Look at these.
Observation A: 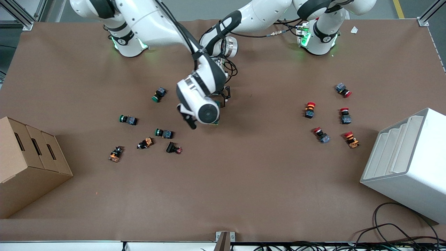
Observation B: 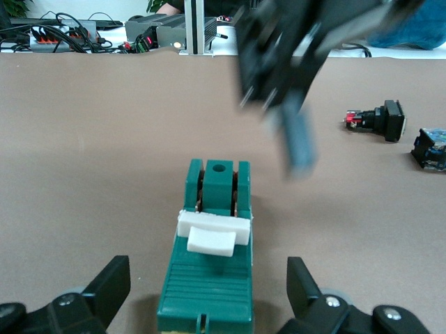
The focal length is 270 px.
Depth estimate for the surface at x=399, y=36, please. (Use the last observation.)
Somewhere near 29.4 inches.
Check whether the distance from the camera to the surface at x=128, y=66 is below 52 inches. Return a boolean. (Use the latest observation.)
true
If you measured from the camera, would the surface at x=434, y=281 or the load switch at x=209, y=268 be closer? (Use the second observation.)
The nearer one is the load switch at x=209, y=268.
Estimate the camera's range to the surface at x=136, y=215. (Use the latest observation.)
Around 8.1 inches.
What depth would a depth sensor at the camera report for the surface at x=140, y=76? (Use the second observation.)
About 19.6 inches.
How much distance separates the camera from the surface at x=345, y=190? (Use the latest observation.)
Its depth is about 9.3 inches.
